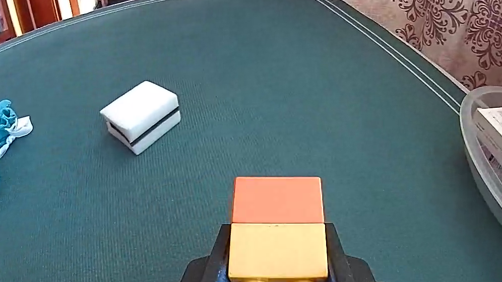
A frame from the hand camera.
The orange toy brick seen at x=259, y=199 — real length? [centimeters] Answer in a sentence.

My estimate is 3.1 cm.

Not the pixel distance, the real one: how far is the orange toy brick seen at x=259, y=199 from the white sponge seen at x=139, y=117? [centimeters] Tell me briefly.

Approximately 15.1 cm.

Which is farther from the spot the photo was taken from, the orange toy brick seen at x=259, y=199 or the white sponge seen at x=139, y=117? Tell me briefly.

the white sponge

